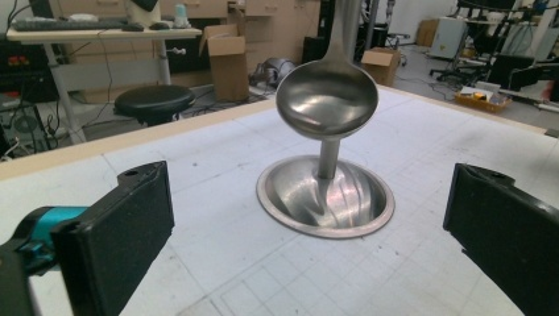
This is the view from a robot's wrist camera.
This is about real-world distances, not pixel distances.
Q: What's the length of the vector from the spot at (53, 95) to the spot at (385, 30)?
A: about 3.74 m
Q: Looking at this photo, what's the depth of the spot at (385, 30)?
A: about 3.80 m
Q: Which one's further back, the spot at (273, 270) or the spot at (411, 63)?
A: the spot at (411, 63)
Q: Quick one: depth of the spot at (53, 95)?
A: about 2.14 m
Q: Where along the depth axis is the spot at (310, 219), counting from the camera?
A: about 0.27 m
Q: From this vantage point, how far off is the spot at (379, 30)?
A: about 3.79 m
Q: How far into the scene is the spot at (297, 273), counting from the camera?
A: about 0.22 m
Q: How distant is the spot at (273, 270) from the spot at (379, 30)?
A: about 4.20 m
